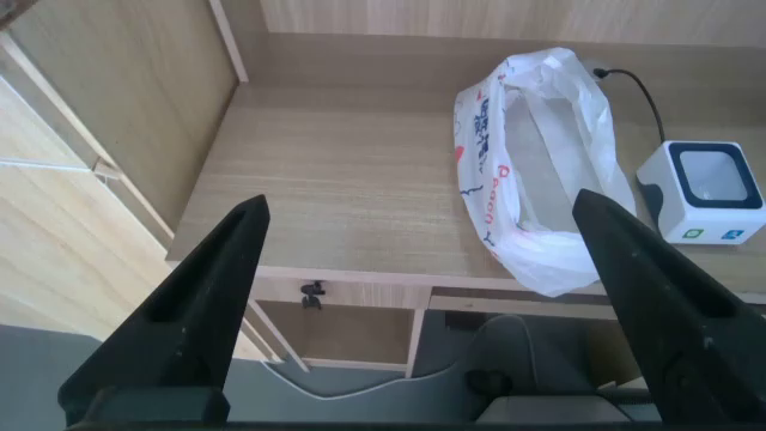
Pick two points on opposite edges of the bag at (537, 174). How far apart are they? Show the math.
True size: about 19.6 cm
Endpoints: (462, 194), (614, 154)
Size in the image = sqrt((614 - 462)^2 + (194 - 154)^2) = 157 px
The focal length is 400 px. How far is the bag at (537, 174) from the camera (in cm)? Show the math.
Distance = focal length * true size / size in the image = 400 * 19.6 / 157 = 49.9 cm
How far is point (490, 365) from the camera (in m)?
1.083
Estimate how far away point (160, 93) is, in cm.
47.9
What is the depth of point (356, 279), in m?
0.472
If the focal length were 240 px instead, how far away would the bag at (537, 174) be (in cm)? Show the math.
Distance = focal length * true size / size in the image = 240 * 19.6 / 157 = 30.0 cm
